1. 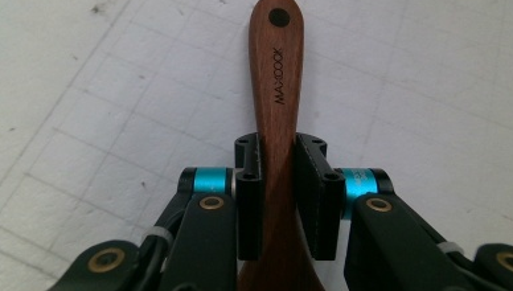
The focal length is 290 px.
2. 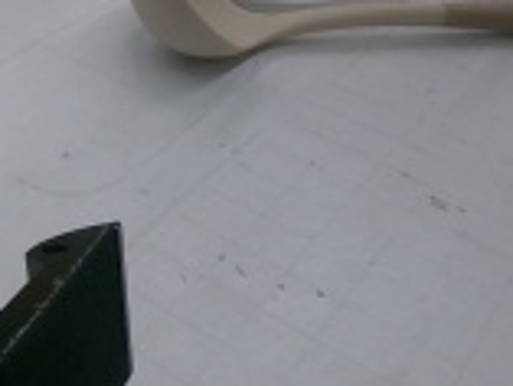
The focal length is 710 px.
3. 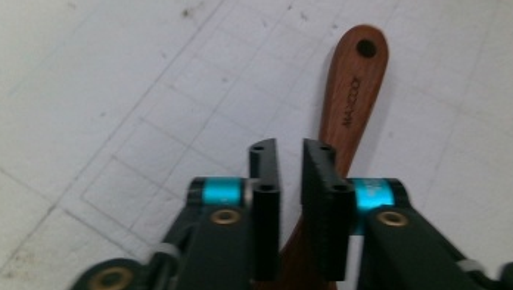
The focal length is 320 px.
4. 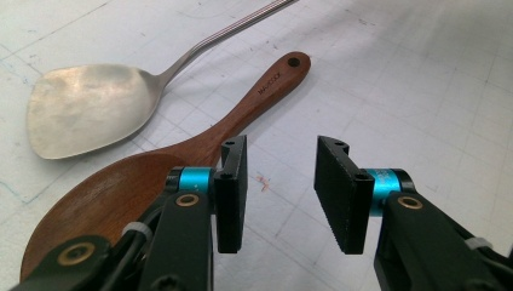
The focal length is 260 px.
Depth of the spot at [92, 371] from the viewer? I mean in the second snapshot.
3.5 inches
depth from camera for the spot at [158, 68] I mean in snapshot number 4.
8.2 inches
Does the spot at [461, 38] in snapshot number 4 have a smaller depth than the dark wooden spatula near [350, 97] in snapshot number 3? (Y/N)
N
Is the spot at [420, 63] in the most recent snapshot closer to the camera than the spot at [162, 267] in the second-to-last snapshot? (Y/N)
N
